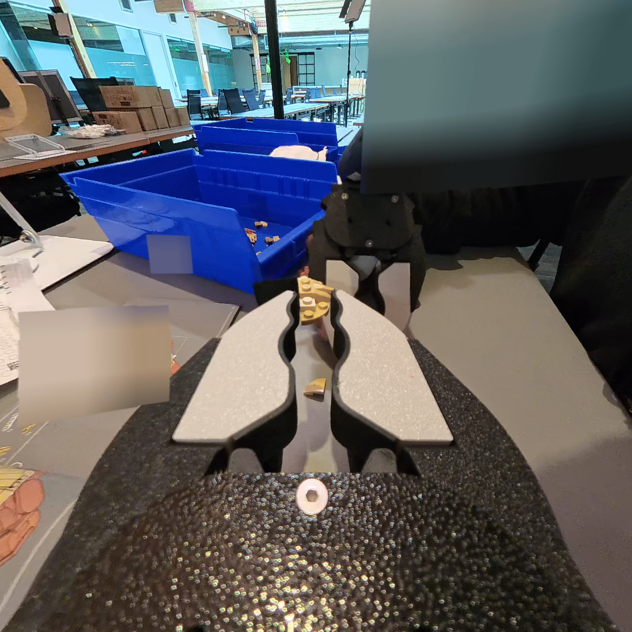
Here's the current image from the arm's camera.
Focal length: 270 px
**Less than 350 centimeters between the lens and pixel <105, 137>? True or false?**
True.

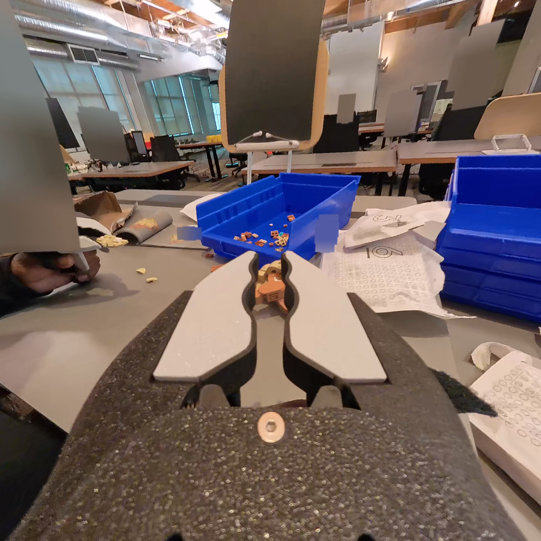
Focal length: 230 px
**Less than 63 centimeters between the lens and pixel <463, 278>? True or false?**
True.

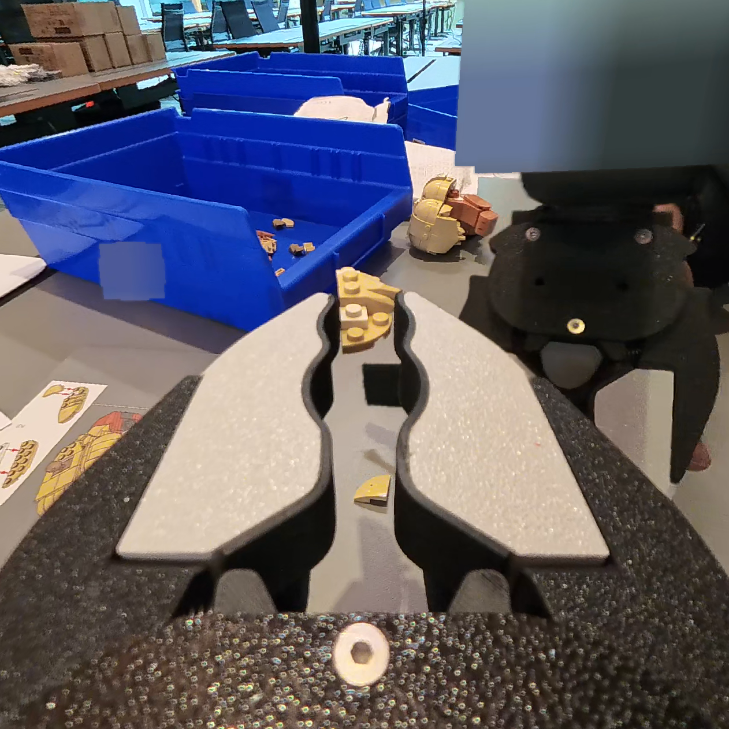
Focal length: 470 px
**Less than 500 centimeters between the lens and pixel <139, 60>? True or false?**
True.

